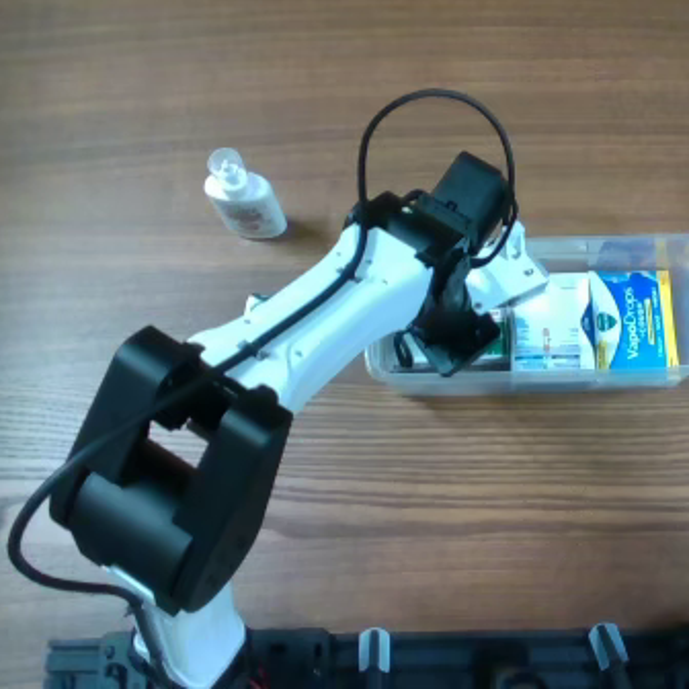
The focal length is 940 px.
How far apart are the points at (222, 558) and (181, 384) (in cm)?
9.2
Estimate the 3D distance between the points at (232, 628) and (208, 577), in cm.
21.8
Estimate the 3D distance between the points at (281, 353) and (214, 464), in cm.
7.2
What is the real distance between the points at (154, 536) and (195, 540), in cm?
2.4
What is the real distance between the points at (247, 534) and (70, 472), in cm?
9.4
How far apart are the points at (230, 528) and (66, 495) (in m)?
0.090
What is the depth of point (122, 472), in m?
0.466
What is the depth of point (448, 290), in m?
0.643
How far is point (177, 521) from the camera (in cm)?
46.1
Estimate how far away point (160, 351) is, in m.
0.465
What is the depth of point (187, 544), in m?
0.465
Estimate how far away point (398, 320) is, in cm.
60.8
